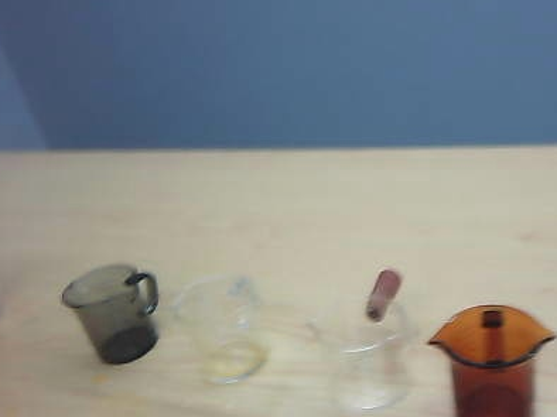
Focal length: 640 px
Q: A puck slides from the cup horizontally toward the left border of the image. Will it go over the image's central vertical line?
A: no
Q: Using clock directions with 12 straight ahead, is the cup nearer 3 o'clock or 9 o'clock for someone behind the camera facing the same way?
A: 9 o'clock
